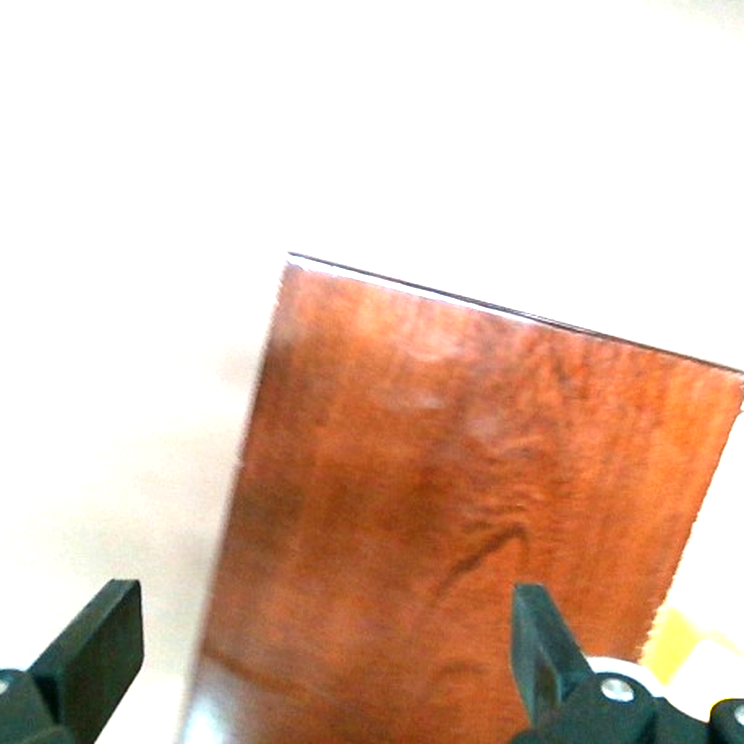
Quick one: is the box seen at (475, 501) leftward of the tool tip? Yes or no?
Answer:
No
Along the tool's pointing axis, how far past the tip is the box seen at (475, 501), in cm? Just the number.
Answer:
17.5
